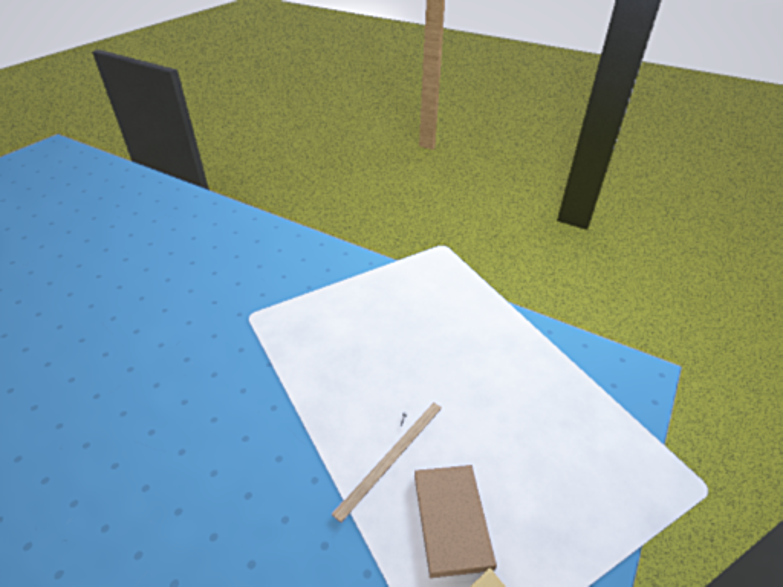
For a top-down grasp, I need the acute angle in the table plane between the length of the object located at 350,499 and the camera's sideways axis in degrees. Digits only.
51
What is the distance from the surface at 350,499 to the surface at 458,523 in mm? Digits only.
116
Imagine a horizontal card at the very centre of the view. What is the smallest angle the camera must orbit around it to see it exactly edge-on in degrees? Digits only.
42
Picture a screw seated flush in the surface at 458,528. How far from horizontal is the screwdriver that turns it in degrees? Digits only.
90
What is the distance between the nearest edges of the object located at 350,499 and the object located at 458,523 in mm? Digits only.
28
